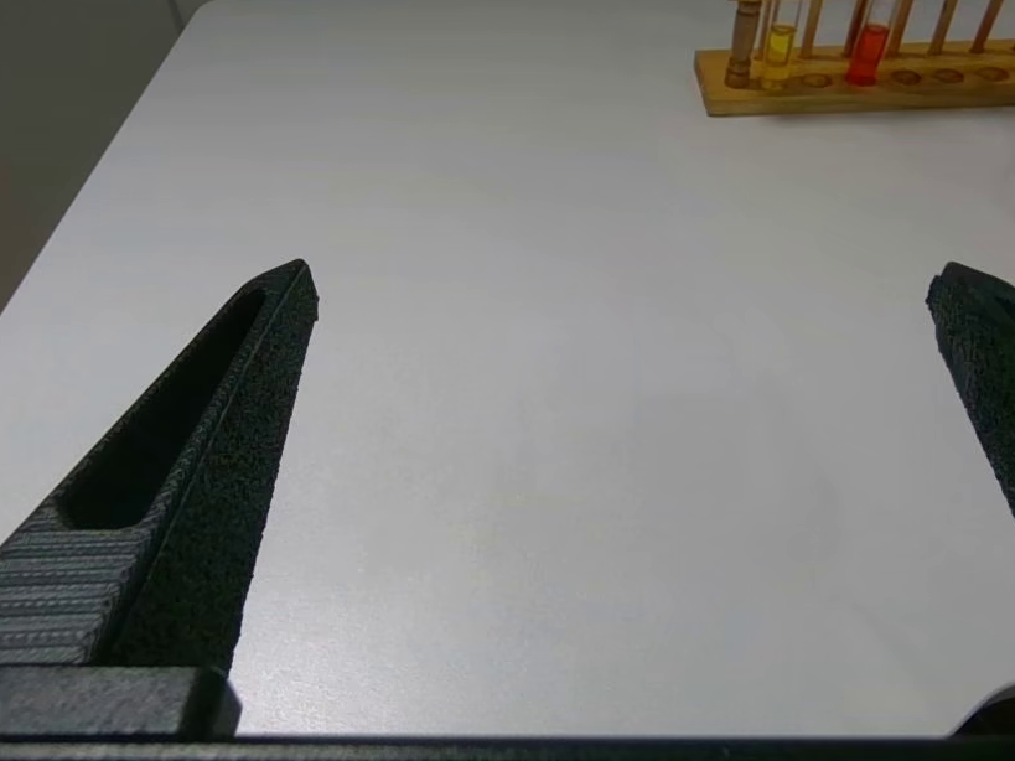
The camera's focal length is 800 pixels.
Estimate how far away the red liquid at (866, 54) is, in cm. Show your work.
Actual span ≈ 3.8 cm
Edge pixels: (859, 84), (875, 23)
Span in the image = √((875 - 859)² + (84 - 23)²) = 63 px
Distance from the camera = focal length · actual span / span in the image = 800 · 3.8 / 63 = 48.3 cm
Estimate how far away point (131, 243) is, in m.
0.447
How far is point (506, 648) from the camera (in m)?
0.284
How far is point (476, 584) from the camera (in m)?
0.302
